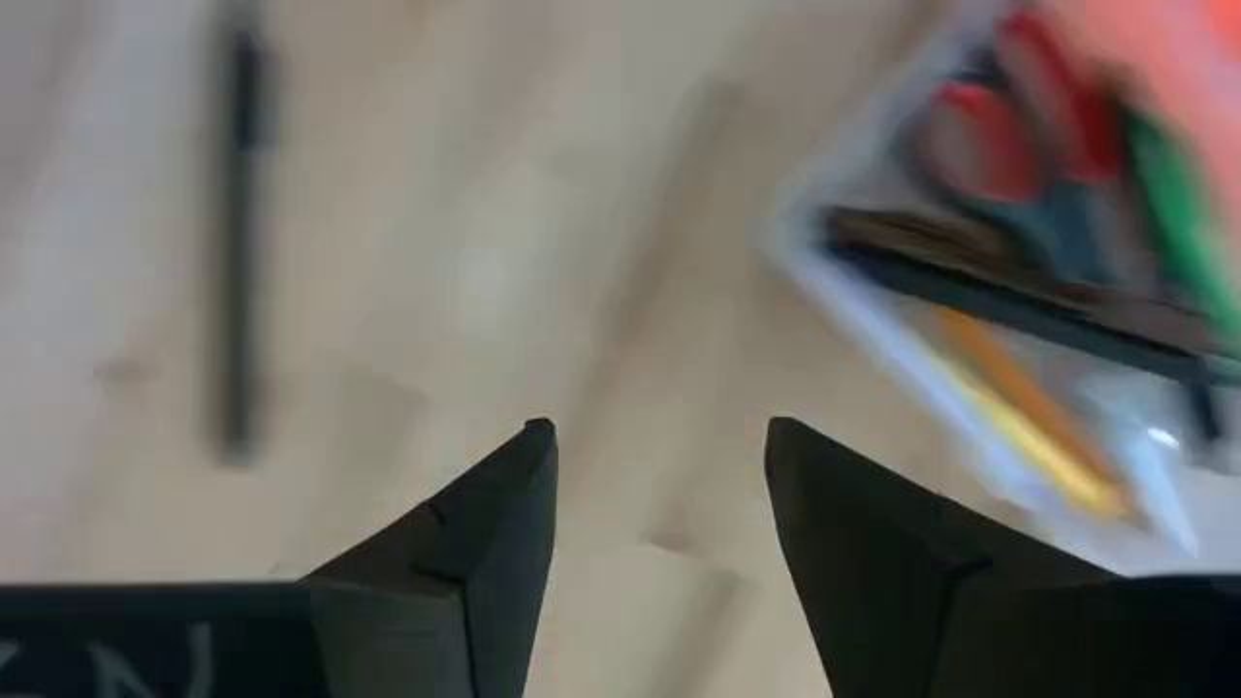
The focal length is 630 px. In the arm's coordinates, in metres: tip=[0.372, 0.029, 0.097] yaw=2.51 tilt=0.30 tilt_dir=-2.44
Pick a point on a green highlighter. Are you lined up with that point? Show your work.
Green highlighter: at (1170, 210)
Going straight down, the gripper lands at: (639, 397)
Offset right in the image: about 0.169 m
Offset up in the image: about 0.055 m
Image right, in the arm's axes = (cos(yaw), sin(yaw)) = (cos(2.51), sin(2.51)) = (-0.807, 0.590)
Image up, in the arm's axes = (-sin(yaw), cos(yaw)) = (-0.590, -0.807)
Move = offset right * image right + offset up * image up = 0.169 * (-0.807, 0.590) + 0.055 * (-0.590, -0.807) = (-0.169, 0.055) m
Target = tip + move = (0.372, 0.029) + (-0.169, 0.055) = (0.203, 0.084) m
Length of the move = sqrt((-0.169)^2 + 0.055^2) = 0.178 m
Lined up (within 0.02 m)? 0.178 >= 0.02, so no
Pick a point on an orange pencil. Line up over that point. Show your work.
Orange pencil: at (1026, 419)
Going straight down, the gripper lands at: (639, 397)
Offset right in the image: about 0.132 m
Offset up in the image: about -0.013 m
Image right, in the arm's axes = (cos(yaw), sin(yaw)) = (cos(2.51), sin(2.51)) = (-0.807, 0.590)
Image up, in the arm's axes = (-sin(yaw), cos(yaw)) = (-0.590, -0.807)
Move = offset right * image right + offset up * image up = 0.132 * (-0.807, 0.590) + (-0.013) * (-0.590, -0.807) = (-0.099, 0.088) m
Target = tip + move = (0.372, 0.029) + (-0.099, 0.088) = (0.273, 0.117) m
Length of the move = sqrt((-0.099)^2 + 0.088^2) = 0.132 m
Lined up before the move (within 0.02 m)? 0.132 >= 0.02, so no
